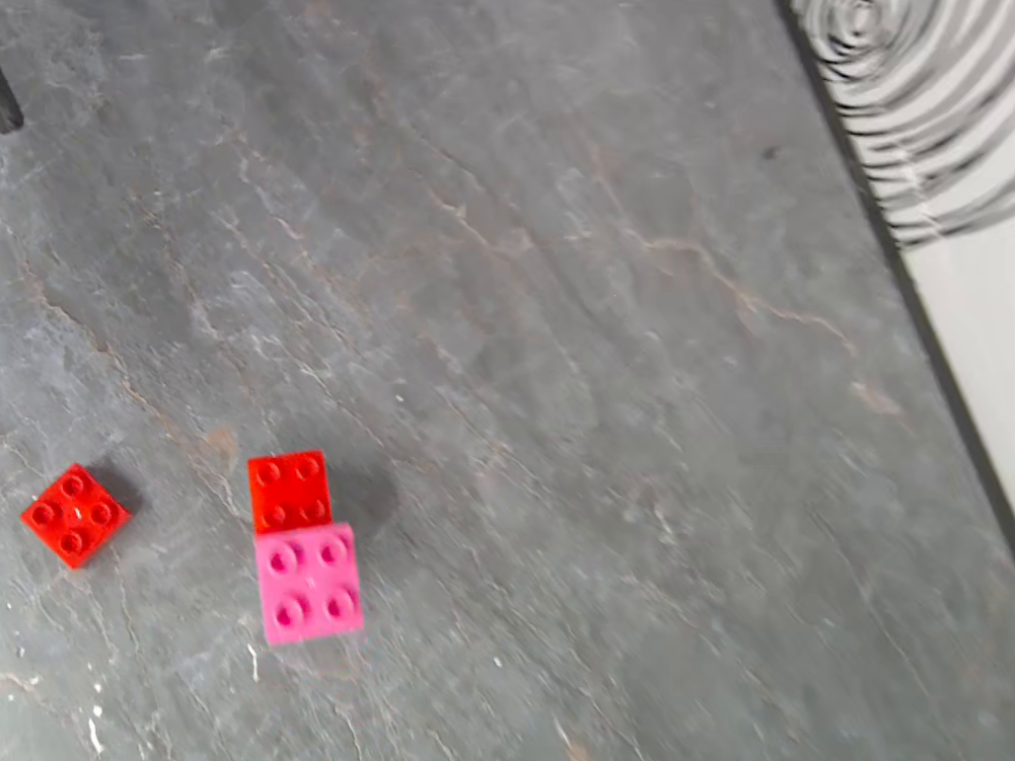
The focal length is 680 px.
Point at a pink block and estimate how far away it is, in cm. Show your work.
Location: (310, 577)
Opposite edges: (259, 590), (358, 577)
Size in pixels = √((358 - 259)² + (590 - 577)²) = 100 px
Actual size ≈ 3.2 cm
Depth = focal length · actual size / size in pixels = 680 · 3.2 / 100 = 21.8 cm
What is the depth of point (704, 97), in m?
0.424
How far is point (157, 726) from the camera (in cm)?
31.0
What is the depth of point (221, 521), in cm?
32.8
